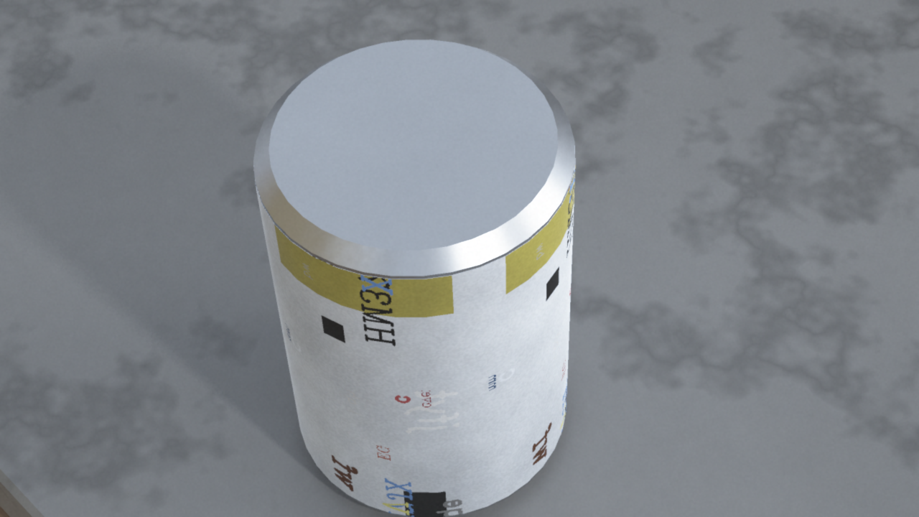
> Is the can seen at (x=422, y=271) less than 20 cm from the camera?
no
> is pixel (x=280, y=306) closer than 72 cm to the camera
yes
> How far is pixel (x=673, y=429) from where the picture was taken? Reply in plain English.
Depth: 45.9 cm.
> Which lies at a shorter distance from the camera: pixel (x=154, y=476) or pixel (x=441, y=233)? Reply in plain English.
Pixel (x=441, y=233) is closer.
> What's the range from the camera to pixel (x=47, y=199)? Reply in plain English.
The depth is 51.9 cm.
> Pixel (x=31, y=227) is how far from the camera? Reply in plain English.
Somewhere near 51.2 cm.
> From pixel (x=154, y=476), how far is pixel (x=280, y=306)? Reply in plain English.
Roughly 7.8 cm.
